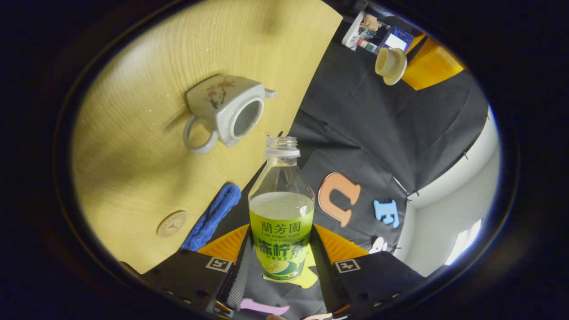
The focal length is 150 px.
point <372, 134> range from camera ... 0.866 metres
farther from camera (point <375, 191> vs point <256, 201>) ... Point <375, 191>
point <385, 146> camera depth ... 0.880 metres
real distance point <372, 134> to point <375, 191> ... 0.495 metres
